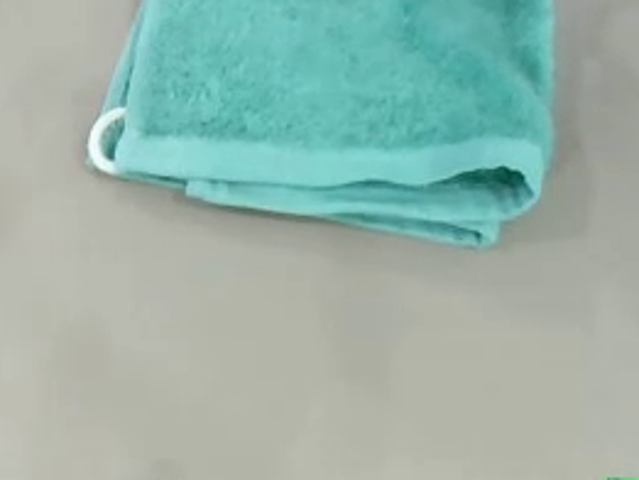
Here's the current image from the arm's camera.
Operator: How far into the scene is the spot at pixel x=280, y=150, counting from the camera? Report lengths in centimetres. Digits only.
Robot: 38.5
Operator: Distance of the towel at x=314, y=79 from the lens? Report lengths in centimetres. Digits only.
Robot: 39.5
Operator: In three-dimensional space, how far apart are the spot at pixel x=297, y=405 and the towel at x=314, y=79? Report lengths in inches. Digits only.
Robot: 5.7
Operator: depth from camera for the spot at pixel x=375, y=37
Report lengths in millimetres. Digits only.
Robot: 400
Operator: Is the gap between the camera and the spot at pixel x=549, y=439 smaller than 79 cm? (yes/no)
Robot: Yes.
